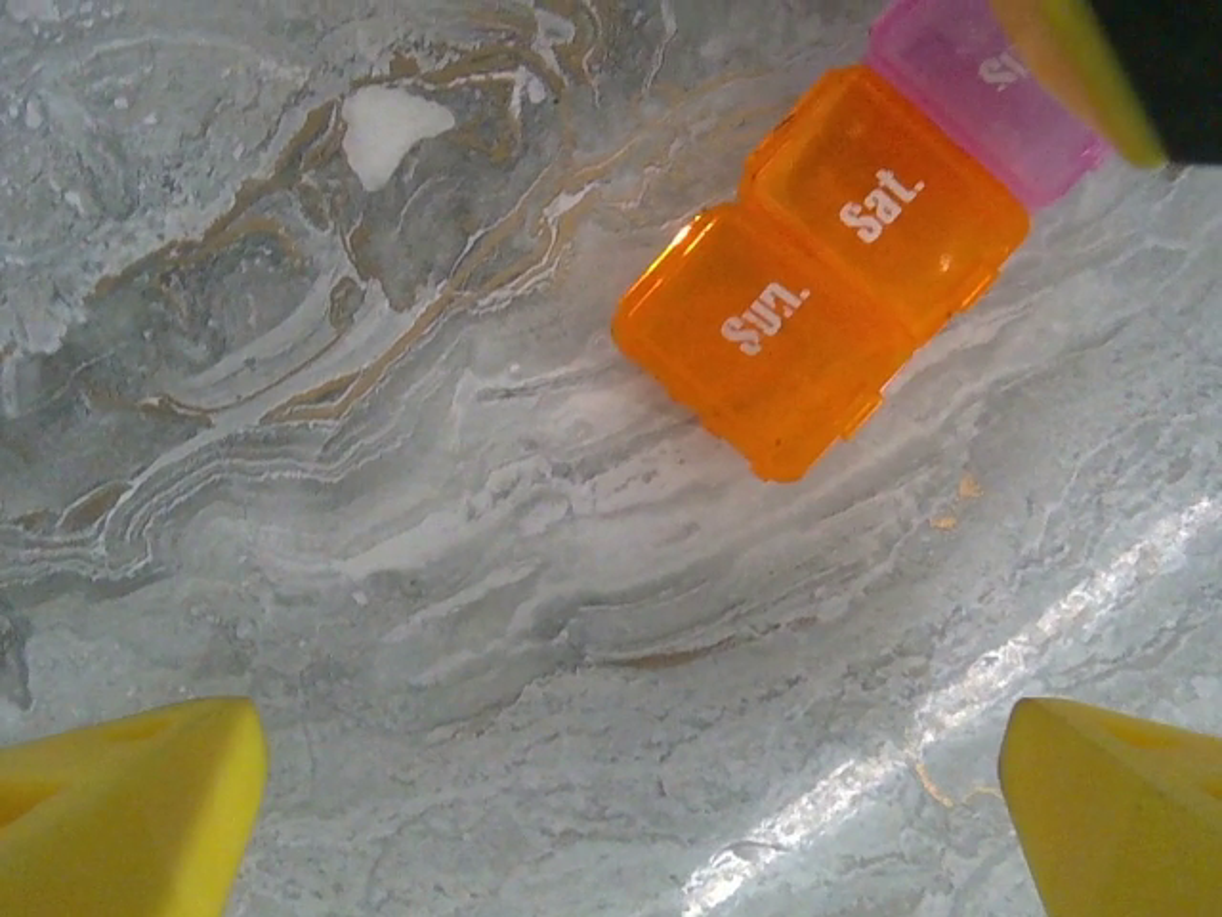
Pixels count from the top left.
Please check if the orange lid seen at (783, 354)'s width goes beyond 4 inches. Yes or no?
no

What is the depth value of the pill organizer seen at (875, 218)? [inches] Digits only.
4.5

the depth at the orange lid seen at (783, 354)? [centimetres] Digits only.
11.6

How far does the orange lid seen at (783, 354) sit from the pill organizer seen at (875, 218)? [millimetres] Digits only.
25

